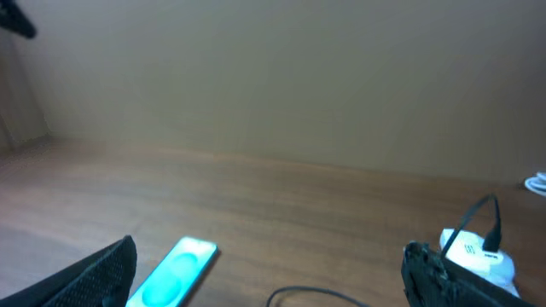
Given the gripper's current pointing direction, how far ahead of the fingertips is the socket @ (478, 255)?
~18.2 cm
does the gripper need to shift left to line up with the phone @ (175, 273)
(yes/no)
yes
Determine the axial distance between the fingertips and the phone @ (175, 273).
~20.9 cm
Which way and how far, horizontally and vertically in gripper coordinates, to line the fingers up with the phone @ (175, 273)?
13.5 cm left; 24.4 cm down
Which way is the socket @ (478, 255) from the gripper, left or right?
right
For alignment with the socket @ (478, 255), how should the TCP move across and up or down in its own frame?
25.2 cm right; 18.1 cm down
